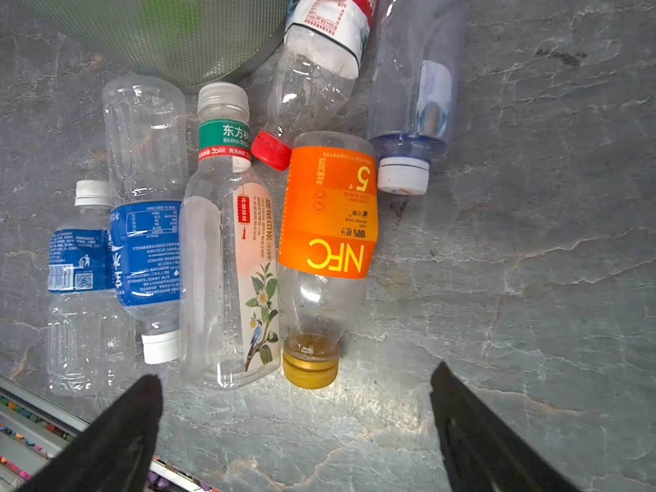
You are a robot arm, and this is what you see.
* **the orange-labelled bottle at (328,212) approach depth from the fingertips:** 0.120 m
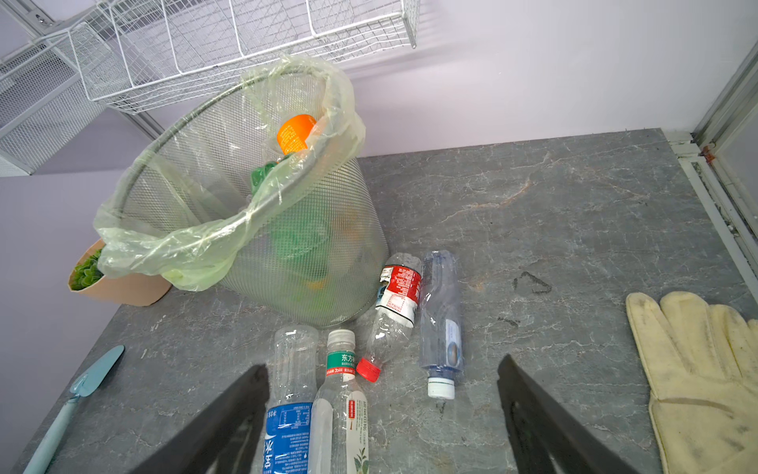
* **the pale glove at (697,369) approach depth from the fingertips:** 0.126 m
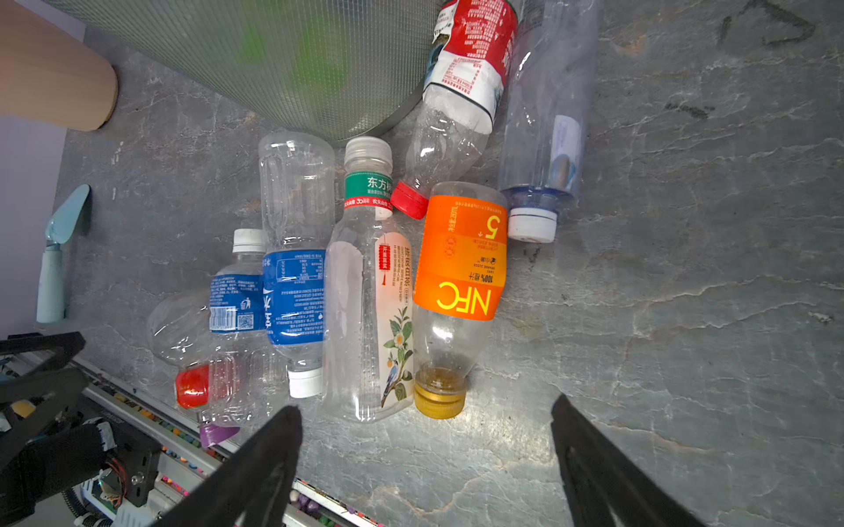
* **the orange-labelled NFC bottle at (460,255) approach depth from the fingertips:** 0.115 m
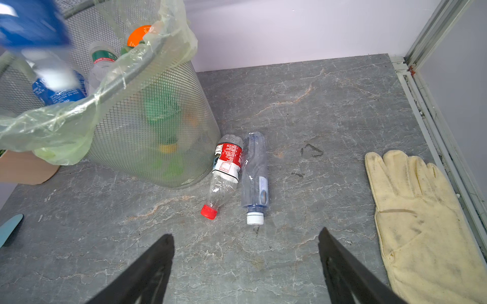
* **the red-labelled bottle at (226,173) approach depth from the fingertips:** 0.231 m
